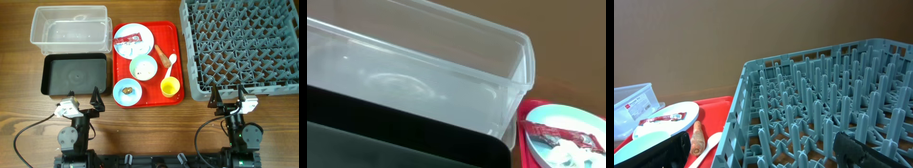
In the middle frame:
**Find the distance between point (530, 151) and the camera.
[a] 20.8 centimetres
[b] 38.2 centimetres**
b

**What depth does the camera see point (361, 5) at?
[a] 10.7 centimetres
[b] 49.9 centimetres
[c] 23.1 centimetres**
b

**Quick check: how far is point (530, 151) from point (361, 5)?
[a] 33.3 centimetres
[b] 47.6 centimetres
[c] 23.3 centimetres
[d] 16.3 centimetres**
a

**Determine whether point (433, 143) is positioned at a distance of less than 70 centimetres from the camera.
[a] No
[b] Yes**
b

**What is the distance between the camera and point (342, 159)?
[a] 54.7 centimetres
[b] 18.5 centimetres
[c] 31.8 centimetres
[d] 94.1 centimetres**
c

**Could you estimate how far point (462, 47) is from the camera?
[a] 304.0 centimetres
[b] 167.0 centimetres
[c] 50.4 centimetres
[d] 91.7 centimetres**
c

